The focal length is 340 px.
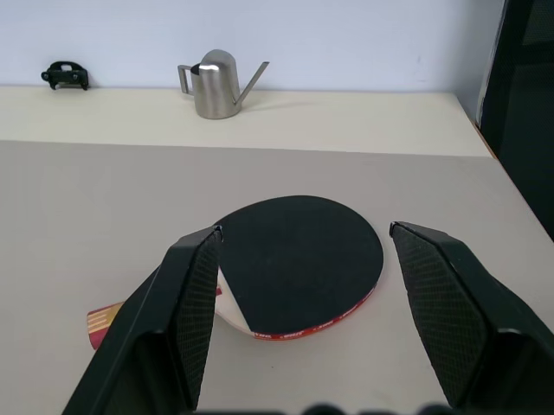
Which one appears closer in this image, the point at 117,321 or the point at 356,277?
the point at 117,321

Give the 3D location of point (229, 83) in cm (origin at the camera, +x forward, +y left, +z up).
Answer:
(54.2, 6.8, 19.9)

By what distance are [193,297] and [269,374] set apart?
0.634 feet

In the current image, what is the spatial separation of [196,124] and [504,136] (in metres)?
0.49

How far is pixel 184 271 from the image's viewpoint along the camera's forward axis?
7.2 cm

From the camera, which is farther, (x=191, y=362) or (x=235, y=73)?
(x=235, y=73)

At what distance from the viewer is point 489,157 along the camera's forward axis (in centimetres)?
45.4

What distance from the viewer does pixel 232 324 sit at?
0.886 feet

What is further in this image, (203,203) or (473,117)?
(473,117)

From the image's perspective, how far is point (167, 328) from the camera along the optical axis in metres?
0.06

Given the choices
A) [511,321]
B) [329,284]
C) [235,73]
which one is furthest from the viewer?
[235,73]

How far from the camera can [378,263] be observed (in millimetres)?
308

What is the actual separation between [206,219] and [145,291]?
1.018 ft

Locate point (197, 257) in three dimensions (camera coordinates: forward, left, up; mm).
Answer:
(78, 17, -11)

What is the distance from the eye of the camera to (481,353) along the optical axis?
0.203 feet

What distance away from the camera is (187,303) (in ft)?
0.23

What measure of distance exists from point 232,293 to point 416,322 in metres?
0.21

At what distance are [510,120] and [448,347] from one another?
0.58 m

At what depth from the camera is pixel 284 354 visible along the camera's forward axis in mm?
250

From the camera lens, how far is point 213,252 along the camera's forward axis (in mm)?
91

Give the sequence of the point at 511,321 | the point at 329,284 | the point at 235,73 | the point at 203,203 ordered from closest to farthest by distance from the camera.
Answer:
1. the point at 511,321
2. the point at 329,284
3. the point at 203,203
4. the point at 235,73

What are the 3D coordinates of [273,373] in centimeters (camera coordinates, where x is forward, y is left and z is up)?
(24.0, -0.1, -11.7)
